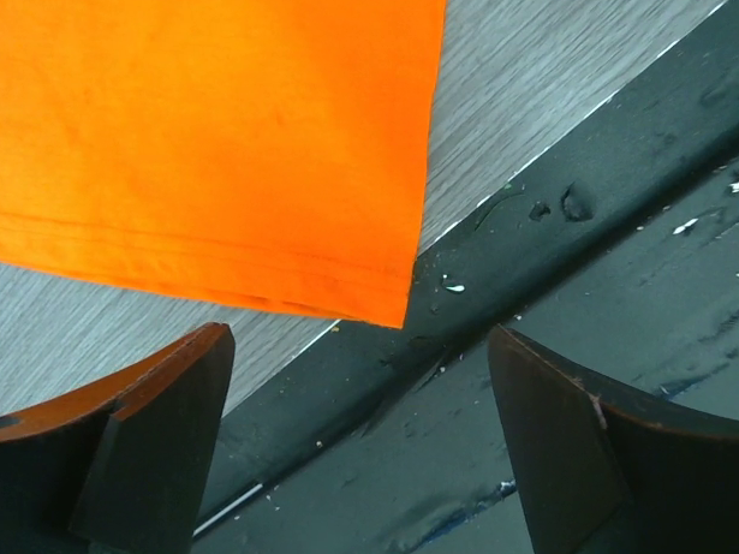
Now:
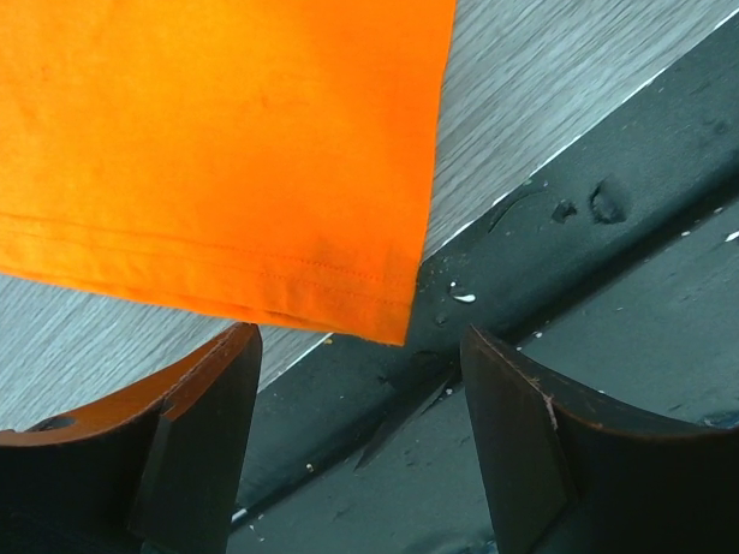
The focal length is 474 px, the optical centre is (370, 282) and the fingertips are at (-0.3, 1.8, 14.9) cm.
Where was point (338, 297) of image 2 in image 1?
[345, 288]
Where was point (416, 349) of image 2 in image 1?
[413, 334]
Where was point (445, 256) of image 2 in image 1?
[437, 252]
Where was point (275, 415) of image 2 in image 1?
[288, 397]
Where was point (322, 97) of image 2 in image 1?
[330, 116]
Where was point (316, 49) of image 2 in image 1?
[325, 75]
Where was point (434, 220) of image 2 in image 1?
[427, 220]
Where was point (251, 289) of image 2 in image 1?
[269, 282]
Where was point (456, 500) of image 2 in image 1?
[450, 466]
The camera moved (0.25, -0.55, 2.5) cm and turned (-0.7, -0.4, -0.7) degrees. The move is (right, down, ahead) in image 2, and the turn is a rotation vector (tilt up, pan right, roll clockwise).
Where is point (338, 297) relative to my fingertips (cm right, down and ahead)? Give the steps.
Same point in image 1: (345, 288)
Lens distortion: small
With the camera's turn undone = (345, 288) rotated by (0.7, 0.4, 0.7) degrees = (348, 282)
Shift in y = 282 - 297 = -15 px
Pixels from centre = 282 - 282 = 0 px
Depth = (focal length * move down - pixels from centre * move ahead) / shift = (474 * (-0.55) - 0 * 2.5) / (-15) = (-260.7 - 0) / (-15) = -260.7 / (-15) = 17.4 cm
Right of the camera = (x - centre x) * depth / focal length = (338 - 370) * 17.4 / 474 = -1.2 cm
Down from the camera = (y - centre y) * depth / focal length = (297 - 282) * 17.4 / 474 = 0.6 cm
Offset = (right, down, depth) - fingertips = (-1.2, 0.6, 17.4) - (-0.3, 1.8, 14.9) = (-0.9, -1.2, 2.5) cm
If I closed now, would that point be between the fingertips? no
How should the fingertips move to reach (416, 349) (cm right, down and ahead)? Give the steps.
Same point in image 1: (413, 334)
Lens distortion: small
With the camera's turn undone = (413, 334) rotated by (0.7, 0.4, 0.7) degrees = (416, 329)
Shift in y = 329 - 349 = -20 px
Pixels from centre = 329 - 282 = 47 px
Depth = (focal length * move down - pixels from centre * move ahead) / shift = (474 * (-0.55) - 47 * 2.5) / (-20) = (-260.7 - 117.5) / (-20) = -378.2 / (-20) = 18.9 cm
Right of the camera = (x - centre x) * depth / focal length = (416 - 370) * 18.9 / 474 = 1.8 cm
Down from the camera = (y - centre y) * depth / focal length = (349 - 282) * 18.9 / 474 = 2.7 cm
Offset = (right, down, depth) - fingertips = (1.8, 2.7, 18.9) - (-0.3, 1.8, 14.9) = (2.1, 0.9, 4.0) cm
If I closed now, would that point be between the fingertips? no
